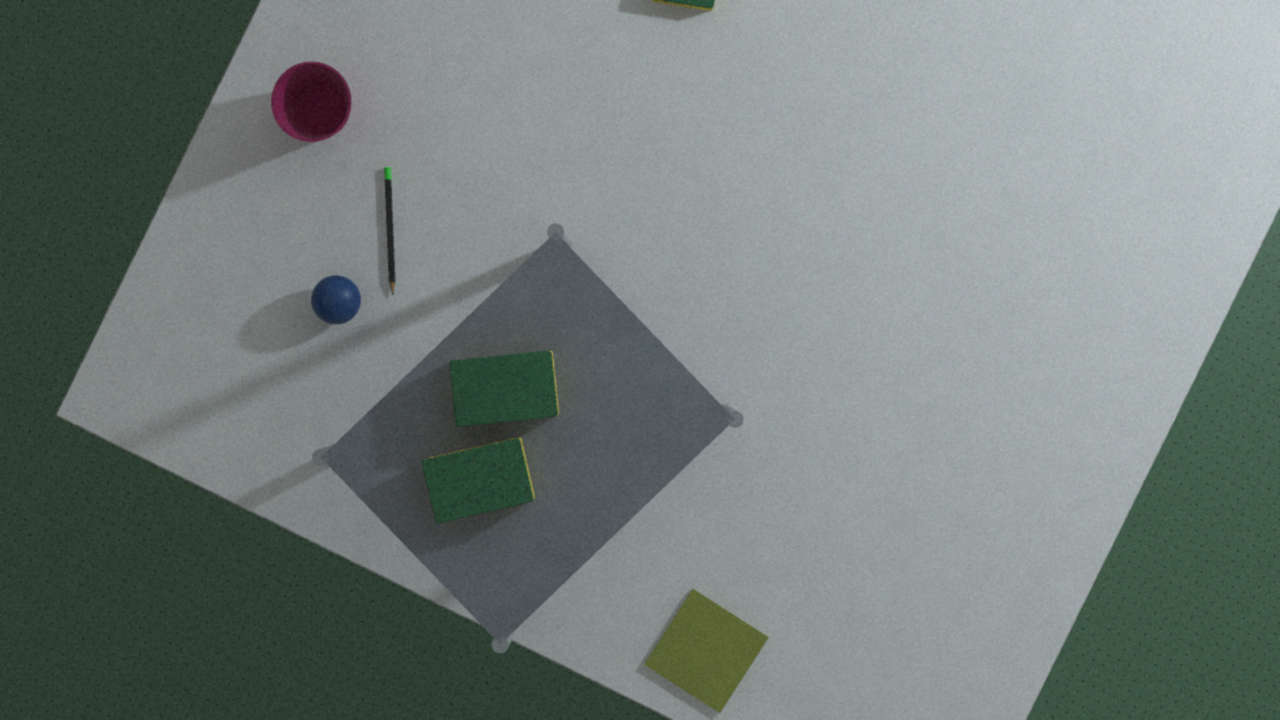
- The tile seen at 706,650 less wide than 0.18 m? Yes or no?
- Yes.
- What's the minimum gripper opening that fits around the sponge seen at 478,480? Reply in plain English.
- From the image, the width of the sponge seen at 478,480 is estimated at 0.07 m.
- In the real world, how long is the sponge seen at 478,480? Reply in plain English.
- The longest side of the sponge seen at 478,480 is approximately 0.10 m.
